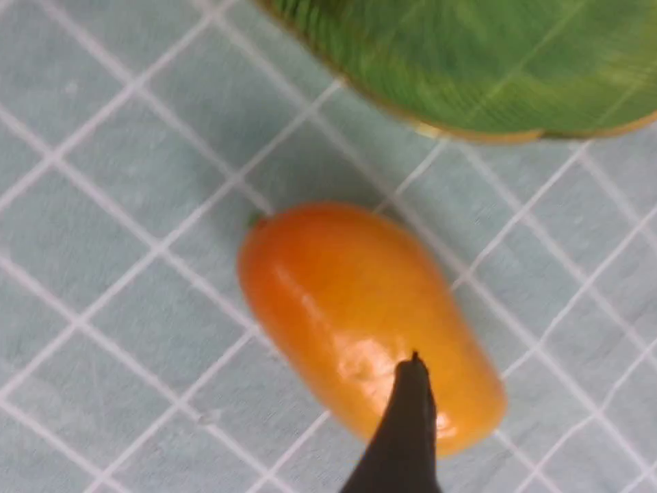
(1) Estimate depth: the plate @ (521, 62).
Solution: The z-distance from the camera to the plate @ (521, 62) is 25.3 centimeters.
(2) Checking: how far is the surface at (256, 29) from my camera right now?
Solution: From where the picture was taken, the surface at (256, 29) is about 23.8 centimeters away.
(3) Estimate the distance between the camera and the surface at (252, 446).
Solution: The image puts the surface at (252, 446) at a depth of 24.9 centimeters.
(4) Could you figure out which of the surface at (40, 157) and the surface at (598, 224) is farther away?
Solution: As for the surface at (40, 157) and the surface at (598, 224), the farther away is the surface at (598, 224).
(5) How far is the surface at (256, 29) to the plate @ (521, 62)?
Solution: The vector from the surface at (256, 29) to the plate @ (521, 62) has a length of 10.7 centimeters.
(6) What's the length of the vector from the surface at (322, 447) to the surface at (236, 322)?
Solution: The vector from the surface at (322, 447) to the surface at (236, 322) has a length of 6.5 centimeters.
